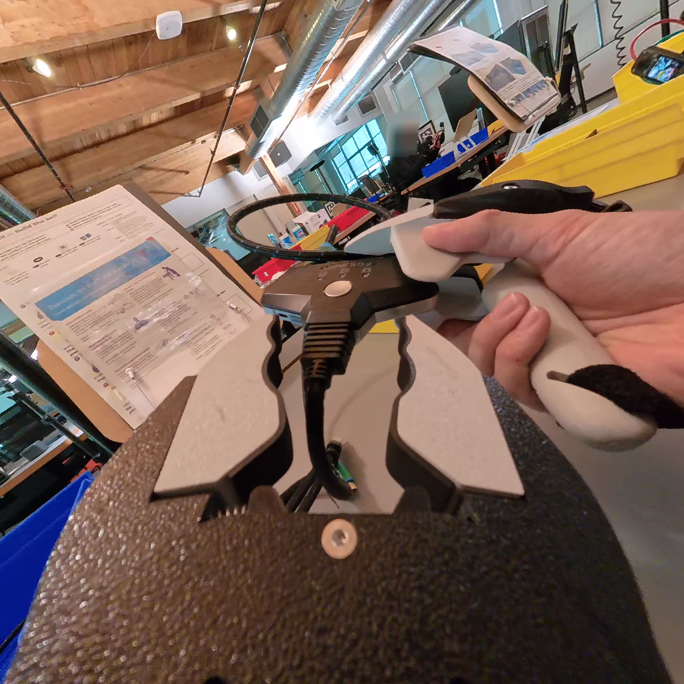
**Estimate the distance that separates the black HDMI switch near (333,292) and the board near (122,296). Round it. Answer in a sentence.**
The 3D distance between the black HDMI switch near (333,292) and the board near (122,296) comes to 20 in.

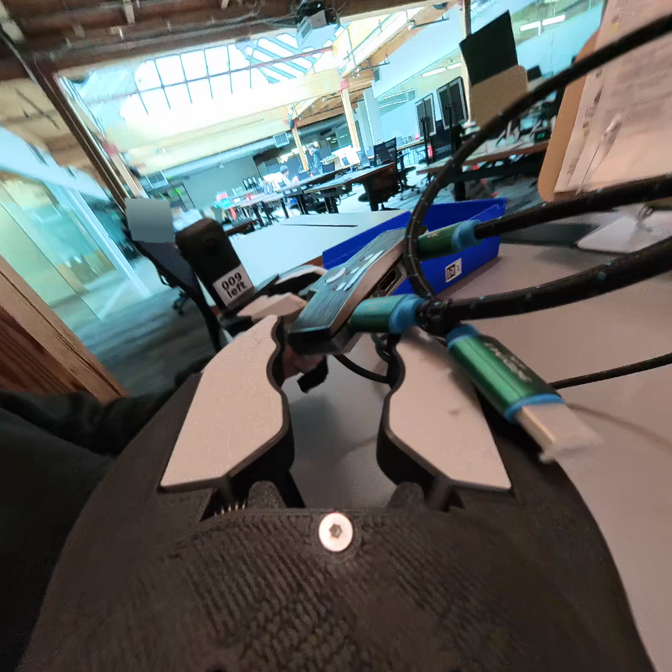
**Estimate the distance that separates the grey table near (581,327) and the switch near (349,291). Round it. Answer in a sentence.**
The 3D distance between the grey table near (581,327) and the switch near (349,291) comes to 14 in.

